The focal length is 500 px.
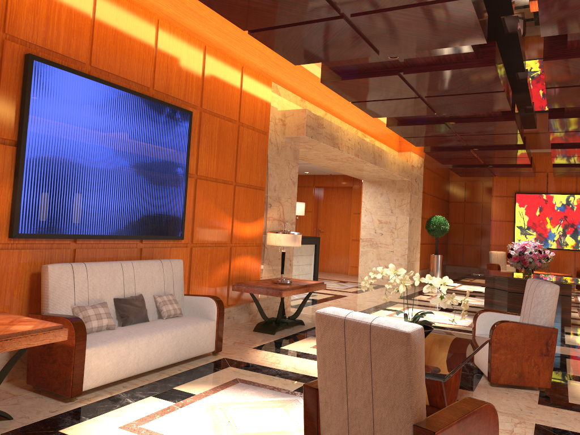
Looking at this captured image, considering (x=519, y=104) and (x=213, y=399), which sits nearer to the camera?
(x=213, y=399)

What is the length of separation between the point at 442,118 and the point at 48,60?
6.52 meters

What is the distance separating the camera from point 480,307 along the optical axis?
9.71 m

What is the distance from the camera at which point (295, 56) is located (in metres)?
5.71

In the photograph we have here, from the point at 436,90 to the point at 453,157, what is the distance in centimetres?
589

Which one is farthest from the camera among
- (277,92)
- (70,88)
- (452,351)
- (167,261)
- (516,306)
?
(516,306)

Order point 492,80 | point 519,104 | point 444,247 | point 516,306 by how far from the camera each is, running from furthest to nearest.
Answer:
point 444,247 → point 519,104 → point 516,306 → point 492,80

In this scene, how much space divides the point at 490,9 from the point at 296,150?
3.45 metres

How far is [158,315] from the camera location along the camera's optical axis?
4.86 meters

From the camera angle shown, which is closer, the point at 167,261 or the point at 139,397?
the point at 139,397

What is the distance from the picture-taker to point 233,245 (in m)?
6.59

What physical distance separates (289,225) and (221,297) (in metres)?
2.03

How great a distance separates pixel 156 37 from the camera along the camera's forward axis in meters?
5.27

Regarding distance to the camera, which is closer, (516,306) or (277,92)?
(277,92)

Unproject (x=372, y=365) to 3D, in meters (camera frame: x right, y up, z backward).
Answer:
(0.36, -0.72, -2.16)

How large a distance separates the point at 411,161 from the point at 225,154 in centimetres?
782

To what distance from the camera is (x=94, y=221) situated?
4532 millimetres

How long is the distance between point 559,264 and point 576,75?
37.3 ft

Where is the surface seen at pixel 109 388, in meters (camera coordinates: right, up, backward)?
(-1.41, -1.49, -3.93)

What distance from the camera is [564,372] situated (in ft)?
17.1

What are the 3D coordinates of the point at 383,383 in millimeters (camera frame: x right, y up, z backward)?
(394, -785, -2122)

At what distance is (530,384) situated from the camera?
4477 millimetres

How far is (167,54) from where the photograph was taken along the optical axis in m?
5.39
